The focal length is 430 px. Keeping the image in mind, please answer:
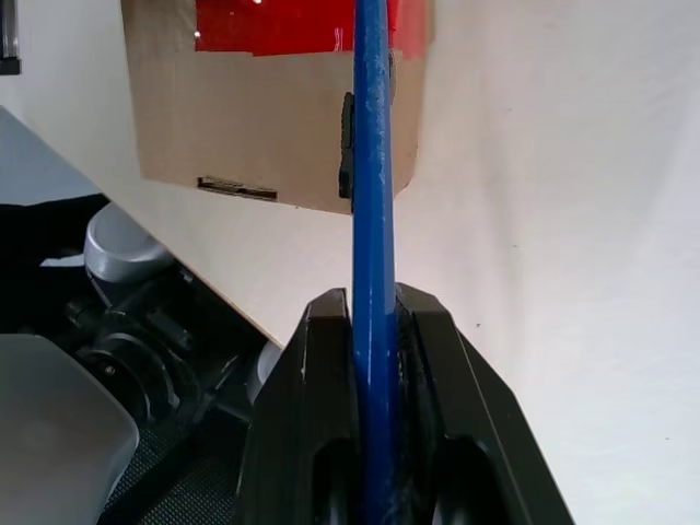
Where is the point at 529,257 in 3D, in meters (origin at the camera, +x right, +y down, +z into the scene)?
(0.083, 0.000, 0.191)

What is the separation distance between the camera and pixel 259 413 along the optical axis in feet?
0.20

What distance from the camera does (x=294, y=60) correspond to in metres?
0.13

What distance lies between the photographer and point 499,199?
0.19m

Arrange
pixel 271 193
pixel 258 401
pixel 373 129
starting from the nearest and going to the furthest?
pixel 258 401 → pixel 373 129 → pixel 271 193

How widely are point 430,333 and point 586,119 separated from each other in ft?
0.46

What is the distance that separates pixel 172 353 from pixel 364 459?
13.13 inches

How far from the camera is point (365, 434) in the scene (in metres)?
0.06

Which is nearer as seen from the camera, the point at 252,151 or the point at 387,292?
the point at 387,292

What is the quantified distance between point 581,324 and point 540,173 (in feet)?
0.23

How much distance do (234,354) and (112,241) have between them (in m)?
0.15

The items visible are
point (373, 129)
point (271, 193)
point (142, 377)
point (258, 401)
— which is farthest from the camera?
point (142, 377)

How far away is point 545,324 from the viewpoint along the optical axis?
199 mm

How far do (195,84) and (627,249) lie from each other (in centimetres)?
17.7

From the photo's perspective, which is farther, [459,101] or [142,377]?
[142,377]

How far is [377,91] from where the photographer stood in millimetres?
88

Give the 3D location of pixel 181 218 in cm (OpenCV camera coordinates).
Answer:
(-10.0, -2.5, 26.8)

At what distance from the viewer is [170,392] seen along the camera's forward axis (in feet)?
1.17

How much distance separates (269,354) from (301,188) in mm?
271

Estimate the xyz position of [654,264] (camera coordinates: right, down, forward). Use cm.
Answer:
(12.5, 0.2, 17.2)

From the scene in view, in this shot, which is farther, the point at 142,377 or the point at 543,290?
the point at 142,377

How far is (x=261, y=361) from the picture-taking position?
0.38m

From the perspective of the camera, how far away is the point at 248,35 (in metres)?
0.14
